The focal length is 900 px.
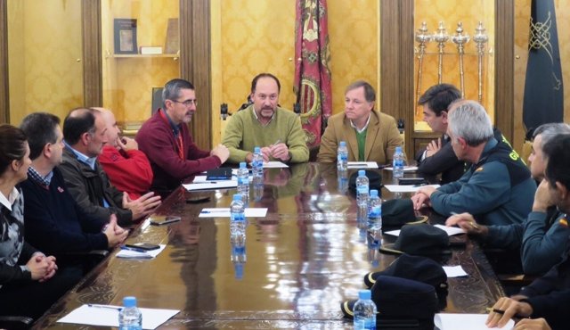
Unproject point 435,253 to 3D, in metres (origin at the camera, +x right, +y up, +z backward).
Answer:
(0.52, -0.30, -3.09)

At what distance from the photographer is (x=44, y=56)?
26.1 ft

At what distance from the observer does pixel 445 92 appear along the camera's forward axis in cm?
541

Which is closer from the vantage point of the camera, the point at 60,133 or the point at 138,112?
the point at 60,133

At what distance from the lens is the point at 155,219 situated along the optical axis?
12.6 feet

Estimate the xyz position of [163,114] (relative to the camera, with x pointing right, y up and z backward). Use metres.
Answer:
(-0.80, 0.33, -5.91)

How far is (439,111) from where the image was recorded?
17.8 ft

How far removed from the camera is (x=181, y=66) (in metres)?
7.82

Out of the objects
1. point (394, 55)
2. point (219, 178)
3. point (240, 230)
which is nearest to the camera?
point (240, 230)

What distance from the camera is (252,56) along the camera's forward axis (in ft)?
27.5

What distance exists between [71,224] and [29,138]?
1.41 feet

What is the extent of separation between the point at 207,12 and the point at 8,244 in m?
4.81

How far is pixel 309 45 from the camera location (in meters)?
7.99

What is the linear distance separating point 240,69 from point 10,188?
5.18 m

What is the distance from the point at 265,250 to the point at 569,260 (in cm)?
103

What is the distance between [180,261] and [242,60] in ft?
18.1

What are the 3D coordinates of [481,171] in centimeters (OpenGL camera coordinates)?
(85, -3, -390)

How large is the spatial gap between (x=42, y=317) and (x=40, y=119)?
5.56ft

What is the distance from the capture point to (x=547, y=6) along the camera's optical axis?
7617 millimetres

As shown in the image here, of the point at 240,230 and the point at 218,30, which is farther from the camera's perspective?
the point at 218,30

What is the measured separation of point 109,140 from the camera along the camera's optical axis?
4.78 metres

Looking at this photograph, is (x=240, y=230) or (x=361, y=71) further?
(x=361, y=71)

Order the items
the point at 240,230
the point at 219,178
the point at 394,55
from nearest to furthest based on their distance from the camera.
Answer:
the point at 240,230
the point at 219,178
the point at 394,55
